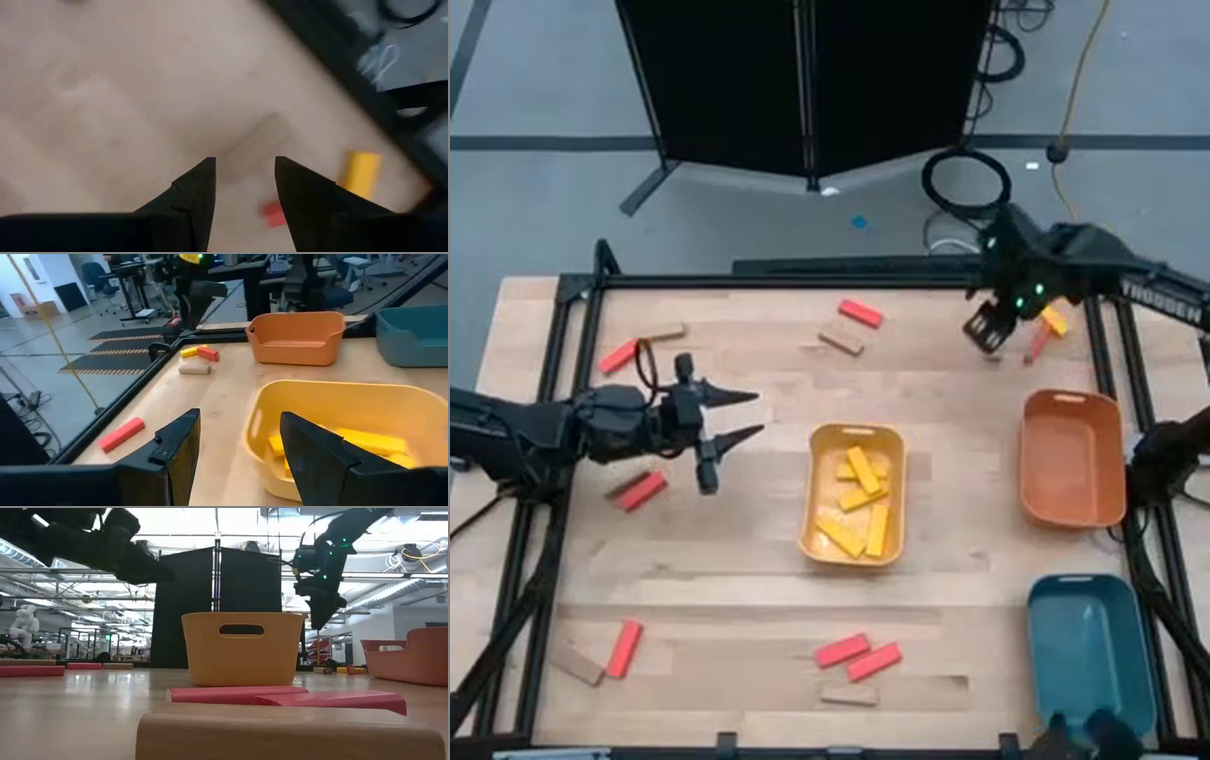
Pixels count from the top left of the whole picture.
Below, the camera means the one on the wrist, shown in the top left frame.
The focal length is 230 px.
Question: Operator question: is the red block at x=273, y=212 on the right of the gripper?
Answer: Yes.

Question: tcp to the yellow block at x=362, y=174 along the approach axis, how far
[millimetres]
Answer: 91 millimetres.

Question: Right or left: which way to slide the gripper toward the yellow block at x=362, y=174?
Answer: Right.

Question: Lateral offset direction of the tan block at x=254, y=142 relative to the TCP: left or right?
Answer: Right.

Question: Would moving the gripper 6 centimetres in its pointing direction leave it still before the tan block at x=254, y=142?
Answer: Yes.

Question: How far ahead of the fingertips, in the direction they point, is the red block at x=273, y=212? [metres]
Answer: 0.082 metres.

